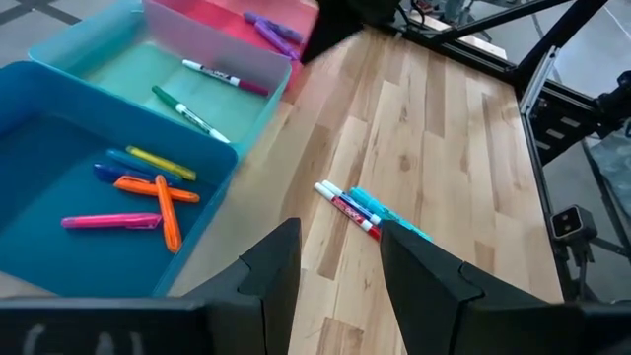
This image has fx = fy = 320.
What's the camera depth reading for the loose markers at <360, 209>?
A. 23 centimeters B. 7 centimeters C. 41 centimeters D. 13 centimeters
C
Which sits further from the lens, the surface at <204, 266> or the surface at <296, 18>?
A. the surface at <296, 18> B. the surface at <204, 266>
A
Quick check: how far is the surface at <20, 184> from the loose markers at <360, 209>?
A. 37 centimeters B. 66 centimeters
A
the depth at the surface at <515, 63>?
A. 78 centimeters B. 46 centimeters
A
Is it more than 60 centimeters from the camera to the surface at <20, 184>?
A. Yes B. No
B
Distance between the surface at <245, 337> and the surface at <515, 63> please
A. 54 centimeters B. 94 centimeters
B
